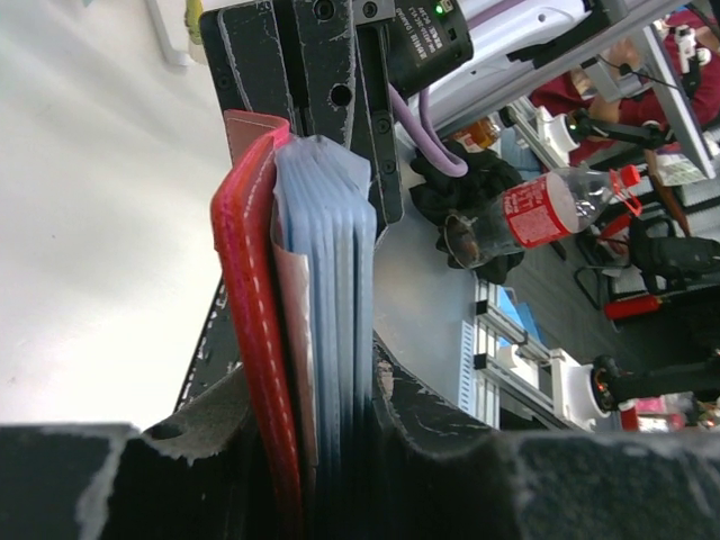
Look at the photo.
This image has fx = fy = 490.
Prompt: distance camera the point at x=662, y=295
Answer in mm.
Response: 4012

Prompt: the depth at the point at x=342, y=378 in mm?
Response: 78

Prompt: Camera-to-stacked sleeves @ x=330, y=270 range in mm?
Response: 72

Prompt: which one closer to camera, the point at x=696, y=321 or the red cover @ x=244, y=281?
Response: red cover @ x=244, y=281

